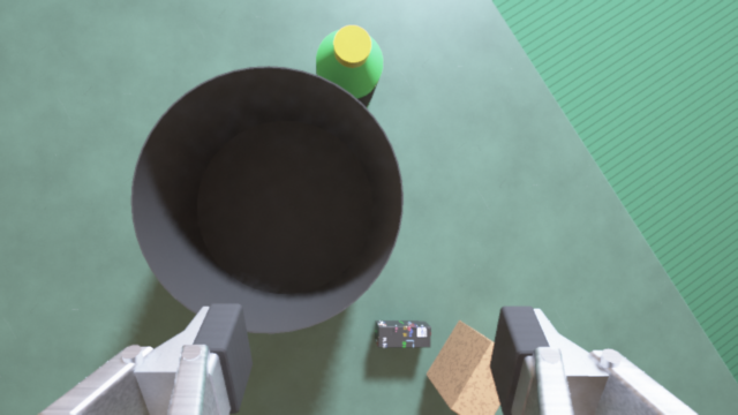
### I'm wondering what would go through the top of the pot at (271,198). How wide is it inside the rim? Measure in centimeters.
19.7 centimetres

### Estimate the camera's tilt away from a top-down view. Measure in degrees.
6 degrees

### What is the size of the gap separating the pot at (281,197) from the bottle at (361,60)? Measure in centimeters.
1.1 centimetres

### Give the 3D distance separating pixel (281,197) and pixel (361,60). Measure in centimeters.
18.1 centimetres

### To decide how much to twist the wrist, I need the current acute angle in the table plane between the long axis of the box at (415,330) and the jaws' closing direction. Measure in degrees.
1 degree

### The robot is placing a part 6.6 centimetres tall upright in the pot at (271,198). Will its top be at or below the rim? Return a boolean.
true

